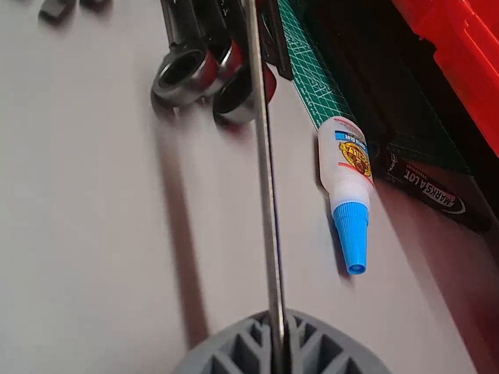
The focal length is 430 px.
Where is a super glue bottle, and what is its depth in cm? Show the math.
Pixel: (344, 160)
Endpoints: (329, 198), (371, 191)
Apparent size = √((371 − 329)² + (198 − 191)²) = 43 px
True size ≈ 2.4 cm
Distance = focal length × true size / apparent size = 430 × 2.4 / 43 = 24.0 cm
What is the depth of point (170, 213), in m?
0.17
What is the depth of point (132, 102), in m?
0.19
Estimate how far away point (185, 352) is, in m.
0.14
